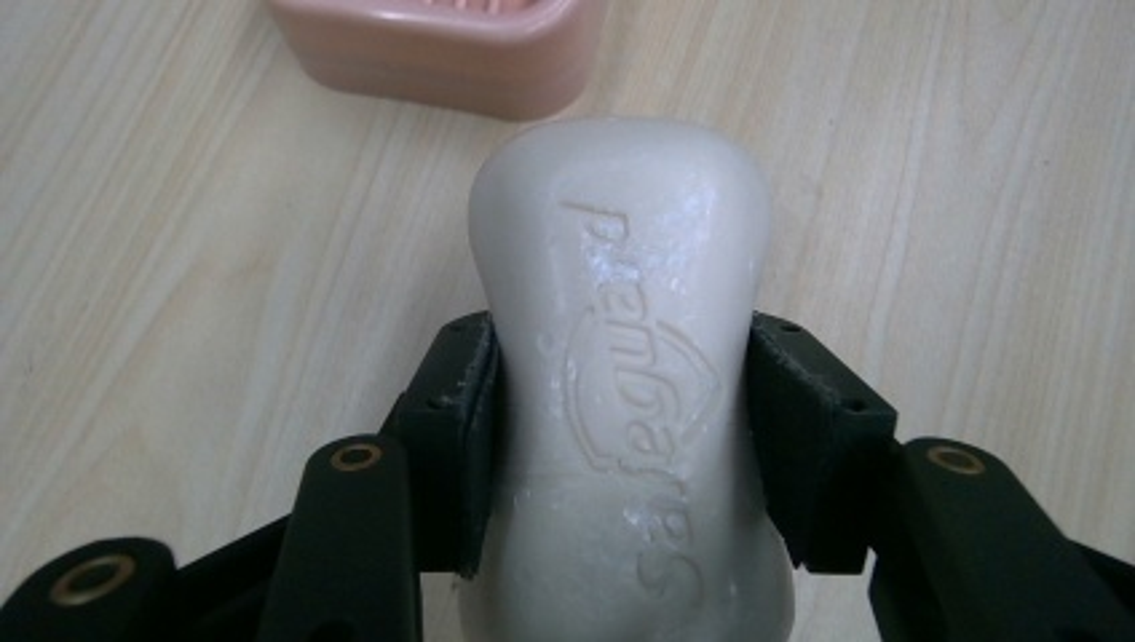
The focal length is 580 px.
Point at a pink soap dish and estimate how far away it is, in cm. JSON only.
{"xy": [485, 57], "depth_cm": 13.6}
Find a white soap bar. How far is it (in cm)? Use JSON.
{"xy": [619, 204], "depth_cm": 7.9}
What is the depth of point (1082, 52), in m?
0.165
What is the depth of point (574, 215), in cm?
7.9
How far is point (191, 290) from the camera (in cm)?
15.3
